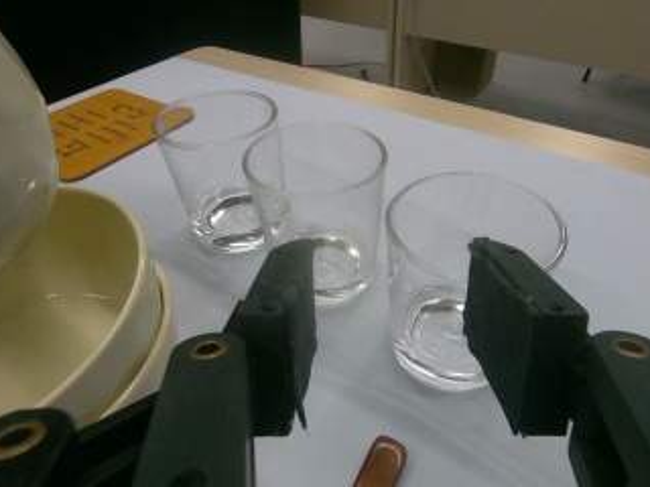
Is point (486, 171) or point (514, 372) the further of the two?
point (486, 171)

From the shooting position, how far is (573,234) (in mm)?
294

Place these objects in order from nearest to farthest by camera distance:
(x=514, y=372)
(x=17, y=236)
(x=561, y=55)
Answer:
(x=514, y=372)
(x=17, y=236)
(x=561, y=55)

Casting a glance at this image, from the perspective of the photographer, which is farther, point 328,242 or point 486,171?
point 486,171

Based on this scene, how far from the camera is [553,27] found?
53.70 inches

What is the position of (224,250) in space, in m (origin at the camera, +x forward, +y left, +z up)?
(0.300, 0.067, -0.005)

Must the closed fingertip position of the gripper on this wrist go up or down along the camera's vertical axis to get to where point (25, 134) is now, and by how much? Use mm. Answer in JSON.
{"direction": "up", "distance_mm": 37}

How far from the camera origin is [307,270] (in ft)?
0.305

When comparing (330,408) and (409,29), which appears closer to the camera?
(330,408)

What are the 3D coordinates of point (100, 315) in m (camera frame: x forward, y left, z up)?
(0.216, 0.107, -0.034)

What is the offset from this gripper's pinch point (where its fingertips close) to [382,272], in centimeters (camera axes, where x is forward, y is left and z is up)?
(16.7, -2.1, -1.2)

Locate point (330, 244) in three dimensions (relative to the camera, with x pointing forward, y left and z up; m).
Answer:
(0.225, -0.003, -0.001)

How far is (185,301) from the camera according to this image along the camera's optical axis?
0.272 metres

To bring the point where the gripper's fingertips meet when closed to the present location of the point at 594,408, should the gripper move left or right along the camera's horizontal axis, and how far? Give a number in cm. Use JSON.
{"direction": "right", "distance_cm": 2.4}

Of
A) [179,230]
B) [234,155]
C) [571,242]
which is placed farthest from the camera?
[179,230]

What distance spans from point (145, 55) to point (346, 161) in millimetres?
1235

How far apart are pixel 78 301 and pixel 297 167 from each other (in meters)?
0.133

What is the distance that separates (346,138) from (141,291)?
0.140 m

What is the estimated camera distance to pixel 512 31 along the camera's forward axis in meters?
1.446

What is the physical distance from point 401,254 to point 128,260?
0.117 m

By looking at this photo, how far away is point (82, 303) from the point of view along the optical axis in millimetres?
218

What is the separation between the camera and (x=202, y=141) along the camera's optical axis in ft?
0.993

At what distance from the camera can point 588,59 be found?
1.364m

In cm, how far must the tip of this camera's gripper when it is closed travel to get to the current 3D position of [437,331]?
8.5

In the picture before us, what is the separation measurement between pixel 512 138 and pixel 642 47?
122.3 cm

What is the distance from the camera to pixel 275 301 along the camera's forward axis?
0.078 m

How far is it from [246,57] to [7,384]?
0.549 meters
